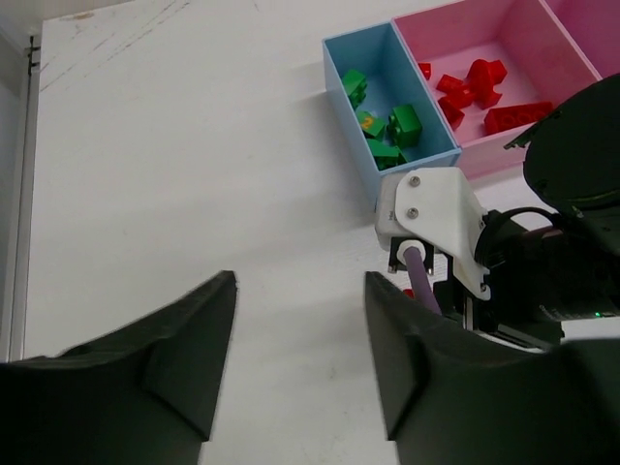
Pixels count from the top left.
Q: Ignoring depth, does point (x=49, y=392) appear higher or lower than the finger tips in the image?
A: lower
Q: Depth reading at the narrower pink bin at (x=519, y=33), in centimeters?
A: 41.2
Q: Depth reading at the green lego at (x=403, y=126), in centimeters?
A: 37.6
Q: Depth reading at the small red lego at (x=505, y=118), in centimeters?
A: 38.5
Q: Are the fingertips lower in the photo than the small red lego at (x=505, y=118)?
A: yes
